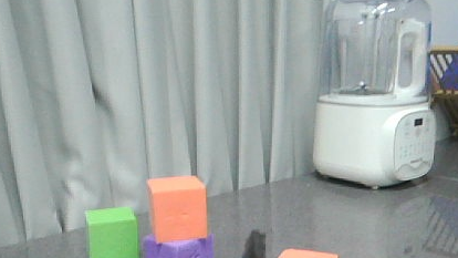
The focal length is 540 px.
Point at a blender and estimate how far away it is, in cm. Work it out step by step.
Location: (374, 89)
Opposite edges: (319, 91), (430, 91)
Apparent size = 430 - 319 = 111 px
Physical size ≈ 22.5 cm
Distance from the camera = focal length · physical size / apparent size = 540 · 22.5 / 111 = 109.5 cm
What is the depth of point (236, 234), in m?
0.823
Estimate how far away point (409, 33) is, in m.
1.061
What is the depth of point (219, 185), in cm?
103.9
